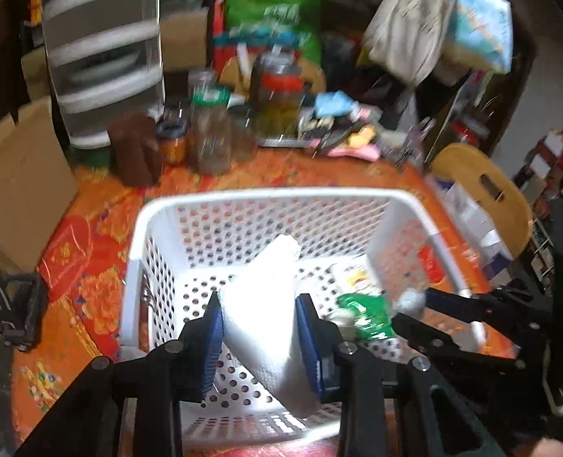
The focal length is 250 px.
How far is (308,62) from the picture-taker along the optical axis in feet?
2.621

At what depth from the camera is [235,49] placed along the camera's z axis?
28.92 inches

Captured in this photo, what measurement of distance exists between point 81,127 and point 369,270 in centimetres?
57.0

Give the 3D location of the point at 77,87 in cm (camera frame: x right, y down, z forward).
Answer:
(-37.2, -27.1, 29.3)

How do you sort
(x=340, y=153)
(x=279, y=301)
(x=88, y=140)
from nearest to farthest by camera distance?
(x=279, y=301) → (x=88, y=140) → (x=340, y=153)

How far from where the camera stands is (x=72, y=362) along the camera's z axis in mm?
195

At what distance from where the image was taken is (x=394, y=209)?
0.289 metres

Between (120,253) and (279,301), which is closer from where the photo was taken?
(279,301)

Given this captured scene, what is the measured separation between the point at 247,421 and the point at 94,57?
569 millimetres

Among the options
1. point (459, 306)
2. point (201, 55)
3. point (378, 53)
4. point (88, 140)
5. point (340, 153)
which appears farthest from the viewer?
point (201, 55)

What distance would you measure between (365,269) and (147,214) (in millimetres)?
287

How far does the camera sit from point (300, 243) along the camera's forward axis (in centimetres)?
31.0

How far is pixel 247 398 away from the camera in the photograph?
0.711 feet

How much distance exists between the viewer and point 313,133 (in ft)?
1.701

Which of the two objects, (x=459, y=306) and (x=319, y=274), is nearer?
(x=459, y=306)

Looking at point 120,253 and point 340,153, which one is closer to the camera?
point 120,253

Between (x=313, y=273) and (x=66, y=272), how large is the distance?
365mm

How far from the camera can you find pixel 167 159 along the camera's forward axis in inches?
16.53

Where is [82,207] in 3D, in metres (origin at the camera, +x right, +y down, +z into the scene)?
(-0.356, -0.042, 0.347)

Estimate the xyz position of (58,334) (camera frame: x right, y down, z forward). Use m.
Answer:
(-0.292, 0.141, 0.210)

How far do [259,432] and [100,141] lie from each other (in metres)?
0.519

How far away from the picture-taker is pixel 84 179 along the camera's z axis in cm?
39.0

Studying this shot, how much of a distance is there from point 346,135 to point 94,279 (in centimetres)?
55.7
